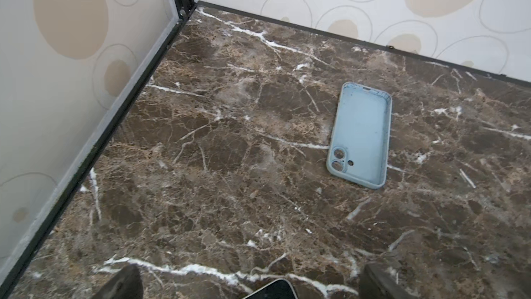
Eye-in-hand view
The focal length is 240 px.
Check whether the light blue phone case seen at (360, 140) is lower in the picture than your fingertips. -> No.
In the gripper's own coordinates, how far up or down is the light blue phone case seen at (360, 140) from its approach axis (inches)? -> The gripper should go 2.4 in down.
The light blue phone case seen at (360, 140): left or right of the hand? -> Going by the photo, right.
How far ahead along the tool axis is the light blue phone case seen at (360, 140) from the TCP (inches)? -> About 9.4 in, forward only.
